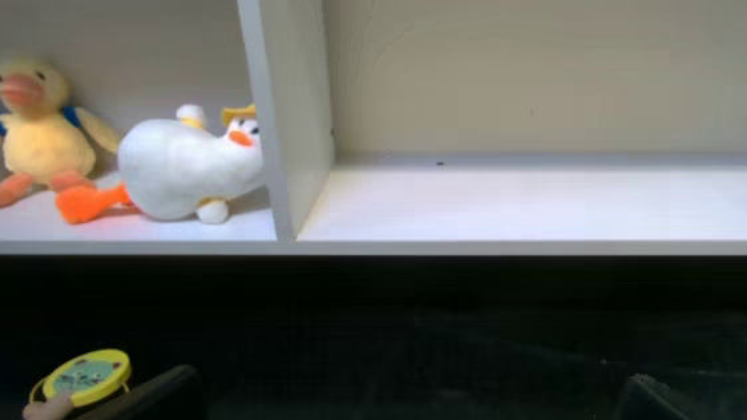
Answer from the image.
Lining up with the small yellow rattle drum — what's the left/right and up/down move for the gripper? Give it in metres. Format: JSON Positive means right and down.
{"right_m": -0.218, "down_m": 0.144}
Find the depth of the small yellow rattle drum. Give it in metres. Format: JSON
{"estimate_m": 0.292}
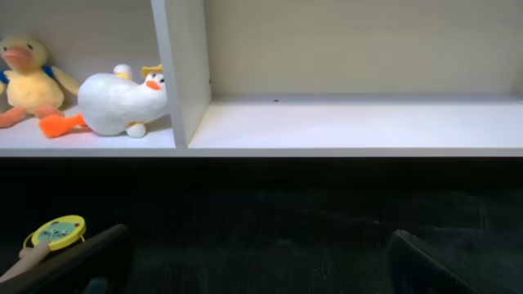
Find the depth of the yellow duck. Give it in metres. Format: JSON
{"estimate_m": 0.382}
